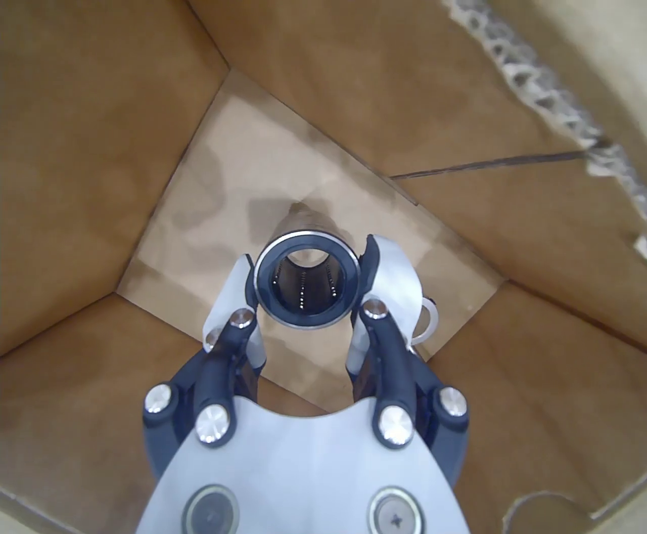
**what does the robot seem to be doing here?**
It seems to be picking a hollow cylindrical part out of a bin, or placing it in.

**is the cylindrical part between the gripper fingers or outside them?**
between

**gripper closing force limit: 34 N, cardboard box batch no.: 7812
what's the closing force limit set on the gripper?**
34 N

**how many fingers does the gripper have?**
two fingers

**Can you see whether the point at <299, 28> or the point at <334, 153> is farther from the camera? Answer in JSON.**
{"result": "point at <334, 153>"}

